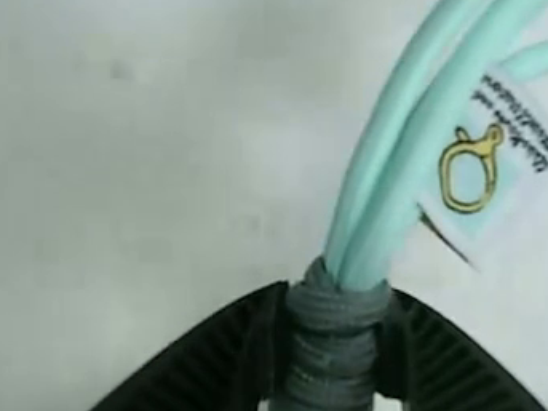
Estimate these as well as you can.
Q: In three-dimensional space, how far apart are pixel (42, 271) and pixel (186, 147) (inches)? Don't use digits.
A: two inches
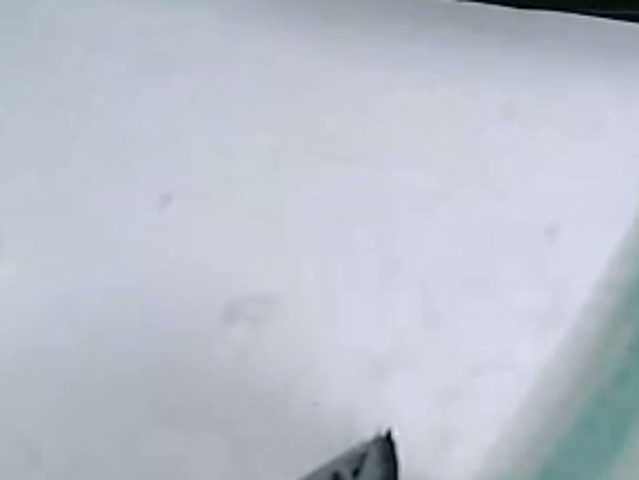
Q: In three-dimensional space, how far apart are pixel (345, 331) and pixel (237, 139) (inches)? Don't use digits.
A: four inches
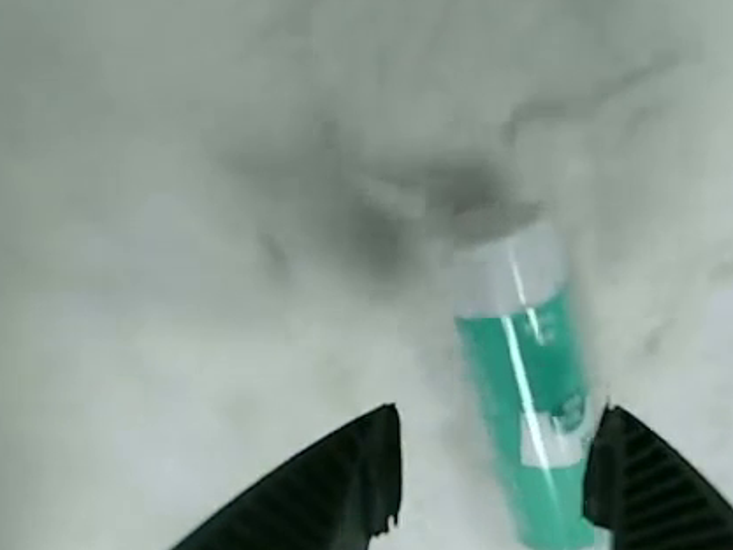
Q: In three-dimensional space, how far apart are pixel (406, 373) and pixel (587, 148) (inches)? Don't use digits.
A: two inches
